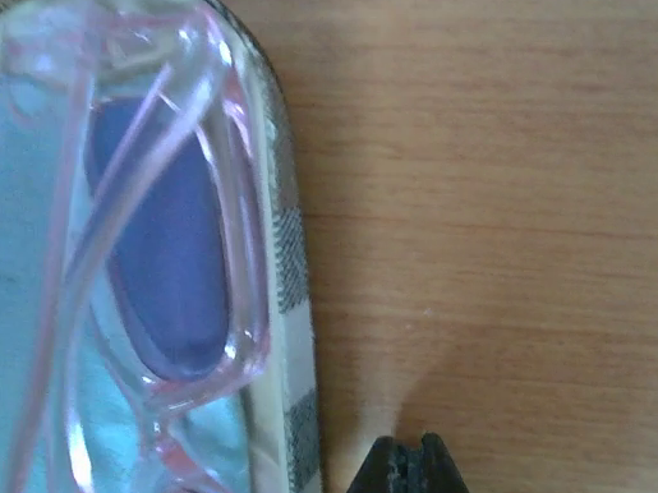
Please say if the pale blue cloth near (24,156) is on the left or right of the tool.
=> left
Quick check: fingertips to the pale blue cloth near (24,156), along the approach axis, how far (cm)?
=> 2.5 cm
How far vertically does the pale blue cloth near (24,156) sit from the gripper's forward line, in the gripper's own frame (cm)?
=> 5.1 cm up
